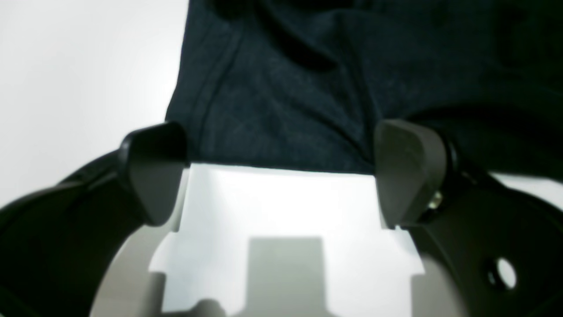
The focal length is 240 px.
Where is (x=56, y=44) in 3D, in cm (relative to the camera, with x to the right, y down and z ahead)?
(-14.3, -7.3, 14.5)

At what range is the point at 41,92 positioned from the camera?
0.137 m

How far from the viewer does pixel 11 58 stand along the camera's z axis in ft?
0.480

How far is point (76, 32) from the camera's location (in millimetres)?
146

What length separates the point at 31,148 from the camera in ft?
0.423

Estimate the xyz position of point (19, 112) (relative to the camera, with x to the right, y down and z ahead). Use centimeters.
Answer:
(-15.4, -2.8, 13.5)

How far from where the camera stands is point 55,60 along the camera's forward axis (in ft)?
0.467

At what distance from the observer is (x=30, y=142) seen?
0.426 ft

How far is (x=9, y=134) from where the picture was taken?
0.433 feet

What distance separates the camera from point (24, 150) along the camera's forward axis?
0.423 ft

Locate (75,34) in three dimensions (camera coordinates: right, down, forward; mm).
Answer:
(-130, -78, 145)

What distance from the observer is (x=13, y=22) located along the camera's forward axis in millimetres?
155
